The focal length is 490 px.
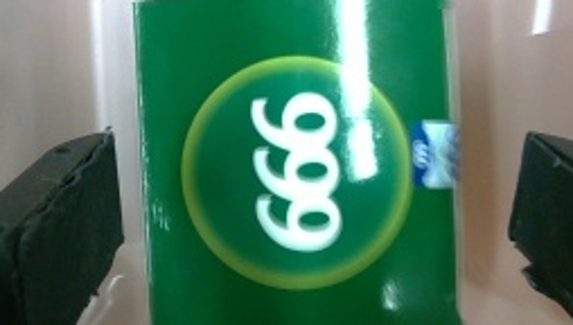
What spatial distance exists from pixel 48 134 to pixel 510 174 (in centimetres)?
19.6

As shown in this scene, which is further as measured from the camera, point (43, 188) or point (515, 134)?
point (515, 134)

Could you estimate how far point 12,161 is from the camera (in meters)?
0.201

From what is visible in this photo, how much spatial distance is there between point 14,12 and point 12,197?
155 millimetres

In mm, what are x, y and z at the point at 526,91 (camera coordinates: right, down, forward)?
(102, -31, 210)

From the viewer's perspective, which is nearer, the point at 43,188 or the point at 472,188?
the point at 43,188

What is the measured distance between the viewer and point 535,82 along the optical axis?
0.209m

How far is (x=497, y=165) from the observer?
21.2cm

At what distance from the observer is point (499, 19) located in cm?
20.6

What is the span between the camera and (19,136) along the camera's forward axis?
199 mm

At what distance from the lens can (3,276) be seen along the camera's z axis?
2.49 inches

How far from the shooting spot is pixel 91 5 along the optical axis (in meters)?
0.196

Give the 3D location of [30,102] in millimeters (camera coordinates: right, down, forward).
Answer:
(-106, -25, 198)

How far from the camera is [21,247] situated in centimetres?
6.5

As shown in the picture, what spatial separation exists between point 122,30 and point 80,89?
0.030 m

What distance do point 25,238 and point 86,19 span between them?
0.156m

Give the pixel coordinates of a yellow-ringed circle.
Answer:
(301, 177)
